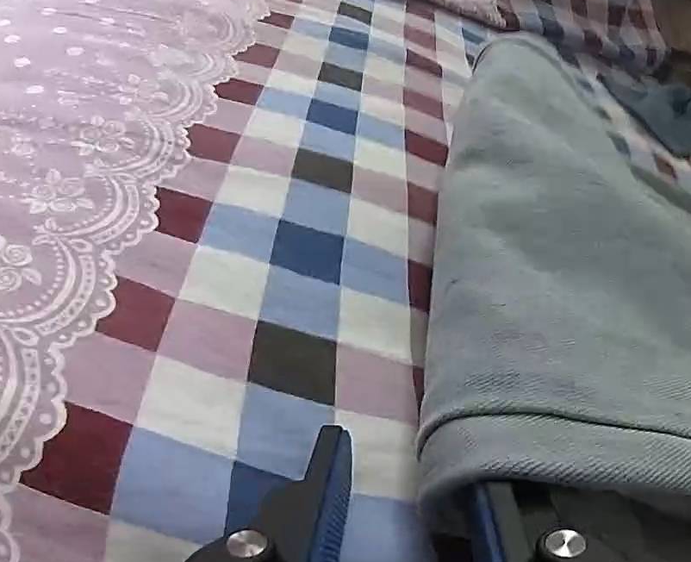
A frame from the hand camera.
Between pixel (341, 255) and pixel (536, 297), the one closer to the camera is pixel (536, 297).
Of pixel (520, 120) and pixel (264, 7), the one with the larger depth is pixel (264, 7).
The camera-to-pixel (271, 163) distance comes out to 20.8 centimeters.
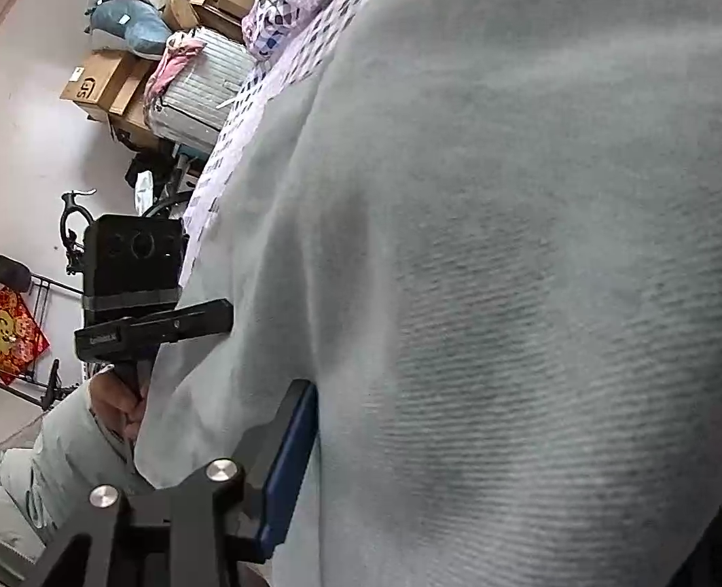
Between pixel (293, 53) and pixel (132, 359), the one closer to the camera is pixel (132, 359).
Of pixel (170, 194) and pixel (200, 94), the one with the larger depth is pixel (170, 194).
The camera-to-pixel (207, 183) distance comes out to 83.9 centimeters.
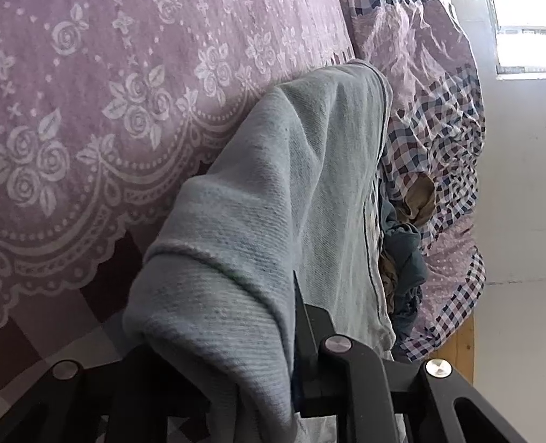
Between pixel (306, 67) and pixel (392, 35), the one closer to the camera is pixel (306, 67).
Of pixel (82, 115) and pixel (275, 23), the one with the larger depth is pixel (275, 23).
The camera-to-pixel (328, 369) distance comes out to 8.2 centimeters.
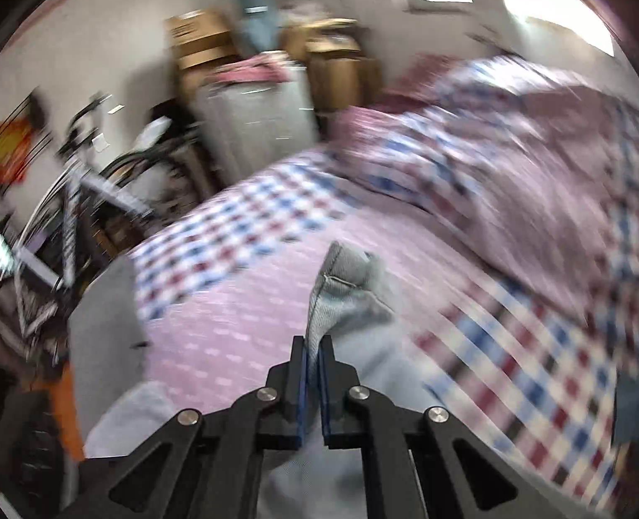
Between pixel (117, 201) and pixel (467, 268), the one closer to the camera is pixel (467, 268).
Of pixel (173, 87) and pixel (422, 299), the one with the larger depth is pixel (173, 87).
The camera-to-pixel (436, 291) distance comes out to 29.3 centimeters.
